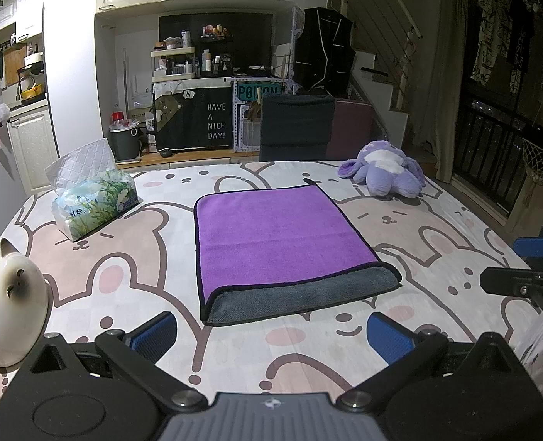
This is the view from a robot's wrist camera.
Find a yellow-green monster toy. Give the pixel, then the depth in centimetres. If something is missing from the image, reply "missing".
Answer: missing
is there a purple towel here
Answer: yes
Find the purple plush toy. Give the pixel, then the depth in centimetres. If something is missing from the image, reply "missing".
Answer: (384,176), 64.2 centimetres
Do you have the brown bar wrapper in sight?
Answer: no
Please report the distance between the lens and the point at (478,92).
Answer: About 222.0 centimetres from the camera.
